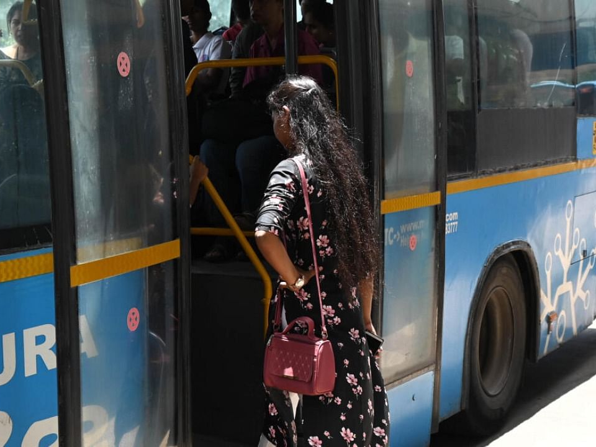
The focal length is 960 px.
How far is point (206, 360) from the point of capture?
4578 mm

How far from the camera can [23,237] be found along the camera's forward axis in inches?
108

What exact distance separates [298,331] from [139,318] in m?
0.66

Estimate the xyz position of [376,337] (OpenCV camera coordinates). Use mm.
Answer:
(305, 442, 3728)

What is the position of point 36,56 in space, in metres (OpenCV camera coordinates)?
(-0.75, -0.48, 2.78)

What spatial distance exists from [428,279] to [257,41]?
1.75 m

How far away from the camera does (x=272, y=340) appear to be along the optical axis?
343 cm

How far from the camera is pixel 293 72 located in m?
4.66

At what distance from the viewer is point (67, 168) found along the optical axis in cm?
254

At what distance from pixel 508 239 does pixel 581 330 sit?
168 centimetres

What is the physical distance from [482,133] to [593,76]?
1960 millimetres

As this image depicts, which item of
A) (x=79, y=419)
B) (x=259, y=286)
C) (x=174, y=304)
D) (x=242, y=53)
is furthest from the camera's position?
(x=242, y=53)

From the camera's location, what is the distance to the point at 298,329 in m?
3.47

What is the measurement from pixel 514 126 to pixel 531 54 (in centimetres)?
54

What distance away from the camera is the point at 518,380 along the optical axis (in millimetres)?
6023

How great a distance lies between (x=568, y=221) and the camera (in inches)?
250

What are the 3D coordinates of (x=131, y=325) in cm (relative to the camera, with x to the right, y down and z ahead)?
(-52, 32, 301)

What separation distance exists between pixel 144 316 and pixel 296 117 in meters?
0.89

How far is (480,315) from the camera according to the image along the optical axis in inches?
211

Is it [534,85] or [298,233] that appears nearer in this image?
[298,233]

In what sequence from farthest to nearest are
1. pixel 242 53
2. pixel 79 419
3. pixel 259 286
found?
pixel 242 53 > pixel 259 286 > pixel 79 419

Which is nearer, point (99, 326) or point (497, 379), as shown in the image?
point (99, 326)
